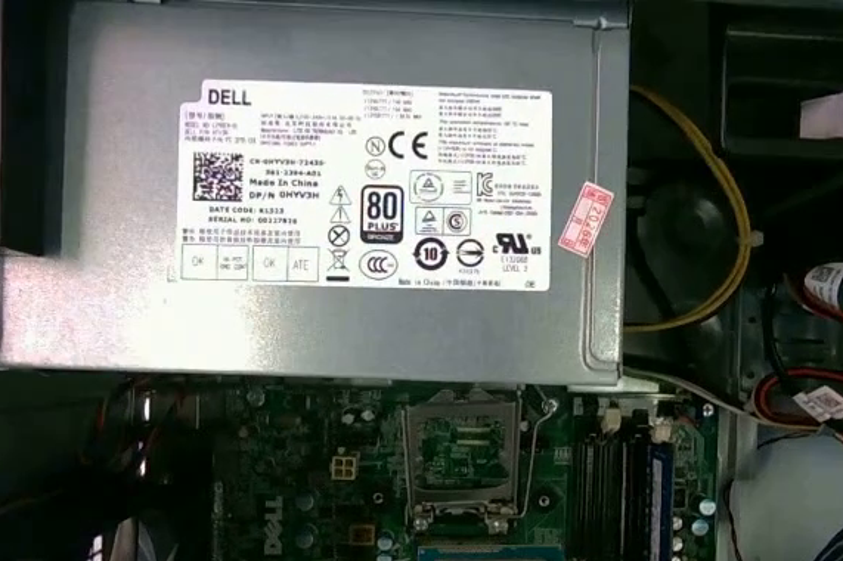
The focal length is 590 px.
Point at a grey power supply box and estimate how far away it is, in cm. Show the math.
Pixel: (312, 188)
Endpoints: (62, 177), (623, 194)
Apparent span = sqrt((623 - 62)^2 + (194 - 177)^2) = 561 px
Real span: about 11.6 cm
Depth = focal length * real span / apparent span = 590 * 11.6 / 561 = 12.2 cm
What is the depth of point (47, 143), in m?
0.12
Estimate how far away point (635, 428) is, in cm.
25.5
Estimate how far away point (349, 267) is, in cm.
12.1
